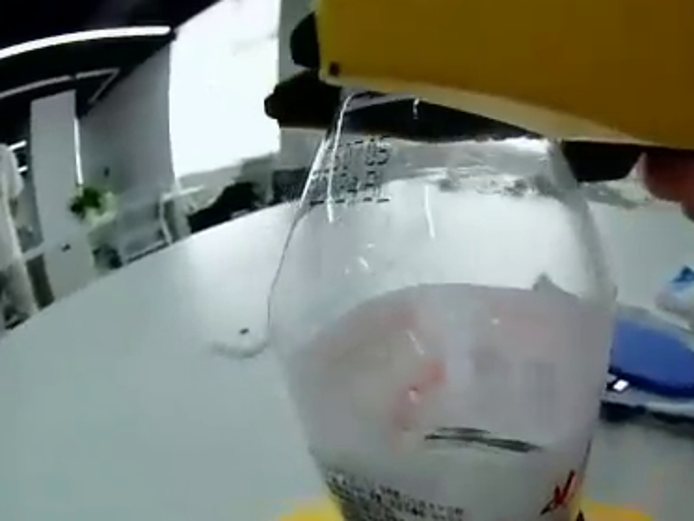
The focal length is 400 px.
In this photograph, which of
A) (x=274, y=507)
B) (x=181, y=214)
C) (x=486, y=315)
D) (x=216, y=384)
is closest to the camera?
(x=486, y=315)

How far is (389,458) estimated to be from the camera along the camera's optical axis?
0.185ft

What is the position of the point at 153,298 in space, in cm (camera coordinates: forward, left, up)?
(50.9, 27.6, -3.9)

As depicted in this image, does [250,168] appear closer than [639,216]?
No

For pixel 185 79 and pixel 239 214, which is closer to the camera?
pixel 239 214

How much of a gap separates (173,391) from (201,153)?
409.6cm

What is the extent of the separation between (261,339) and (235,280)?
200mm

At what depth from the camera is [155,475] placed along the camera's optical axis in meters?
0.192

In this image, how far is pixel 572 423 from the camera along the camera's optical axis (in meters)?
0.050

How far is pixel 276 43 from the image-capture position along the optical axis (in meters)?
3.088

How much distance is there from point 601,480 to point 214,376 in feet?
0.902

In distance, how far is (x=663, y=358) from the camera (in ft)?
0.647

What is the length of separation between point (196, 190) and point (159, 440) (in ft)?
10.486

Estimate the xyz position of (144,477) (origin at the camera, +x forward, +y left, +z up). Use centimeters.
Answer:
(19.2, 13.3, -11.7)

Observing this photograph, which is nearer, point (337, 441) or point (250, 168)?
point (337, 441)

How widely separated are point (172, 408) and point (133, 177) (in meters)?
5.388

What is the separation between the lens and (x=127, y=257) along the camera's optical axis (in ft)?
9.156

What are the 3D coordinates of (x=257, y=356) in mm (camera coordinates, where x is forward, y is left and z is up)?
(312, 75, -74)

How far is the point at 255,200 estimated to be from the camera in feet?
8.681

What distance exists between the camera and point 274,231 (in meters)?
0.787

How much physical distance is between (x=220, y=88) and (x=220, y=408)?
3.973 meters

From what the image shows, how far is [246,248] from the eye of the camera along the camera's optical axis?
26.95 inches

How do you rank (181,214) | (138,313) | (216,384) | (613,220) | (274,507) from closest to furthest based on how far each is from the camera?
(274,507)
(216,384)
(138,313)
(613,220)
(181,214)
